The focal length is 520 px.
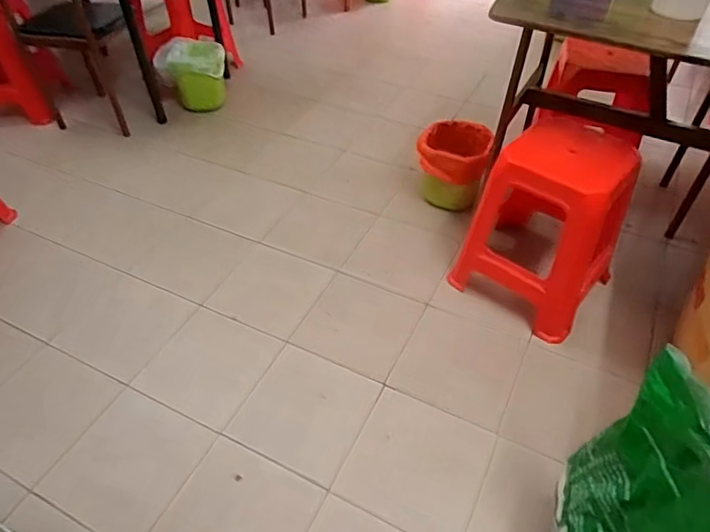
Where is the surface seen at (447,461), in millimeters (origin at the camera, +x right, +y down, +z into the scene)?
(213, 451, 1212)

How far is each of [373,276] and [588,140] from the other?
68.2cm

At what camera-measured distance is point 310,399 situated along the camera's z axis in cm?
131.0

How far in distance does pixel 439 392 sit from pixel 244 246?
28.82 inches

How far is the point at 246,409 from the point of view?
1.28 metres

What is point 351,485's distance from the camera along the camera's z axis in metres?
1.18

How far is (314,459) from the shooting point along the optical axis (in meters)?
1.21

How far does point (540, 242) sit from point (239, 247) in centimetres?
96.2

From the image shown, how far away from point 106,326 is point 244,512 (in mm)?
651

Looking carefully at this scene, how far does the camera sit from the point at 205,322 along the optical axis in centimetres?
143.5

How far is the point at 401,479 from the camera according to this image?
118.9 cm

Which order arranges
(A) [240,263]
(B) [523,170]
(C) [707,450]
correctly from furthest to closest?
(A) [240,263] → (B) [523,170] → (C) [707,450]

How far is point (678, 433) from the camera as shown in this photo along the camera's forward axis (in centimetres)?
72.0

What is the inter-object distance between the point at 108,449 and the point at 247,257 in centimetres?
63.8

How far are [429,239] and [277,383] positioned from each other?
2.262 feet

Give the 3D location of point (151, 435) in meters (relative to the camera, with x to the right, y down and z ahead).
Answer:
(-0.480, 0.400, 1.235)

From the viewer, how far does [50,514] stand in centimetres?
114.2

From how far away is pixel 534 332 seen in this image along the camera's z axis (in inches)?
57.21

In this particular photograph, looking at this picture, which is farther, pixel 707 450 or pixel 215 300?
pixel 215 300

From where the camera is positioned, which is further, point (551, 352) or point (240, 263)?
point (240, 263)

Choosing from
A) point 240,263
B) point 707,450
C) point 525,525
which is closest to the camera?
point 707,450

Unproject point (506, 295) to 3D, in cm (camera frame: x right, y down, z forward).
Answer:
(43.2, 8.5, 149.8)
